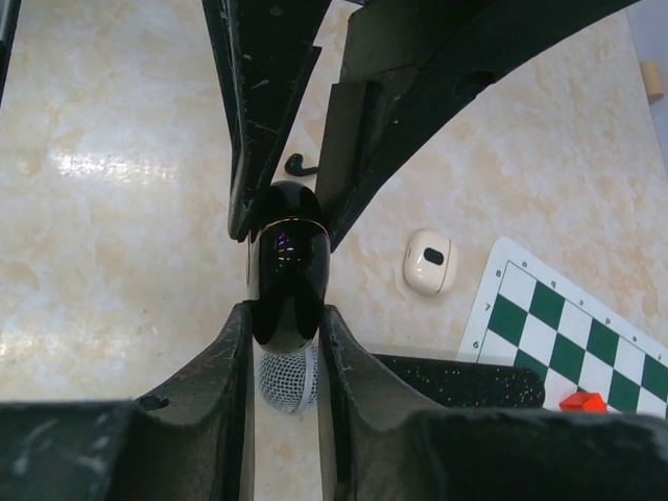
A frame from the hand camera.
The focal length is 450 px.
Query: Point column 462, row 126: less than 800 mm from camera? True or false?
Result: True
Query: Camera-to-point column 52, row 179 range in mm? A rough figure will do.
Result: 301
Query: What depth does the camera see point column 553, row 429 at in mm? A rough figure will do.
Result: 34
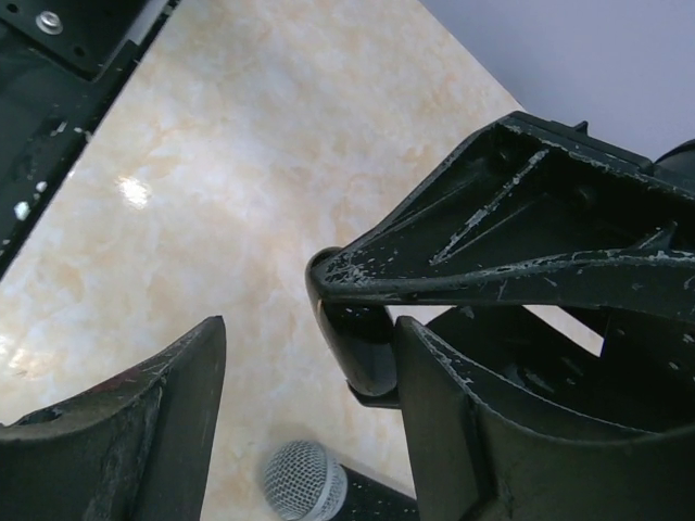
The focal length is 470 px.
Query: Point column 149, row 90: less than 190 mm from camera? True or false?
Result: False
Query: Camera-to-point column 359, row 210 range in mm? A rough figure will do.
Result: 424
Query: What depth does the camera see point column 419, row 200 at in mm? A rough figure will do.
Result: 152
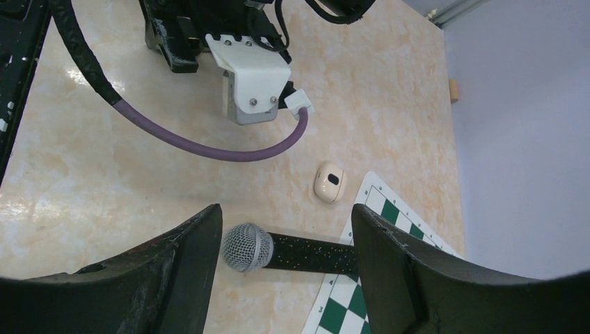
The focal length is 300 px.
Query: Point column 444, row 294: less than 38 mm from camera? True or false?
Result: False
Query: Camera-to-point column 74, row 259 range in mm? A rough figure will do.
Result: 258
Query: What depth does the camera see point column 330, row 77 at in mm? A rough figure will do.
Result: 479
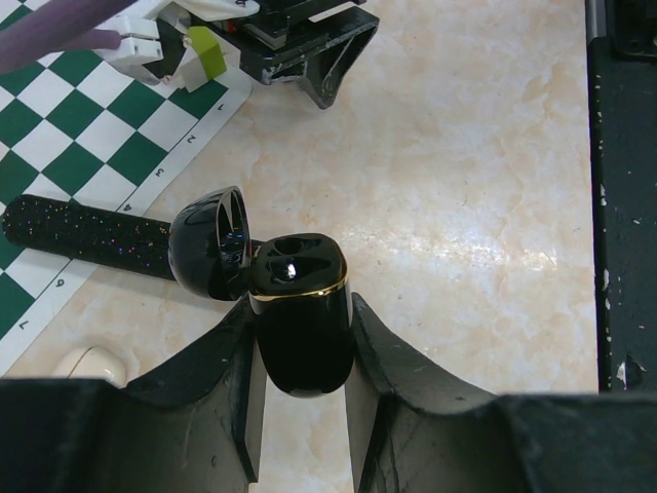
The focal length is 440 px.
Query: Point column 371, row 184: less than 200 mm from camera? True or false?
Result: False
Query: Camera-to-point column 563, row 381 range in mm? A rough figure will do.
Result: 300
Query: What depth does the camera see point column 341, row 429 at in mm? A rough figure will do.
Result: 290
